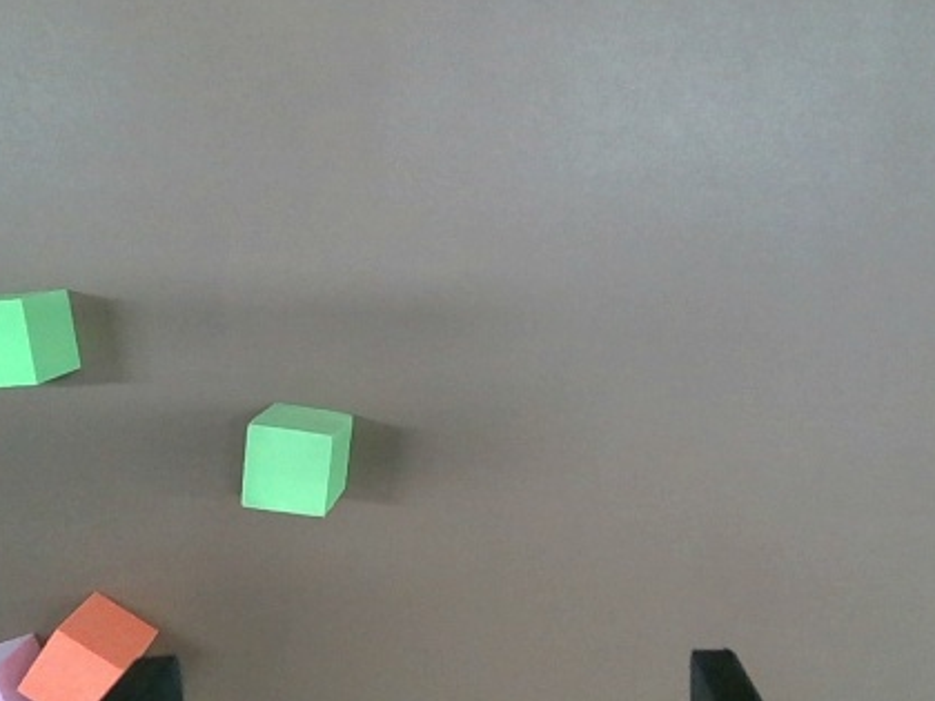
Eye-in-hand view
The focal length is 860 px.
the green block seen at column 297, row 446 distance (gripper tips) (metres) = 0.434
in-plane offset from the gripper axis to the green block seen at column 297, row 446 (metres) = left: 0.120 / down: 0.053
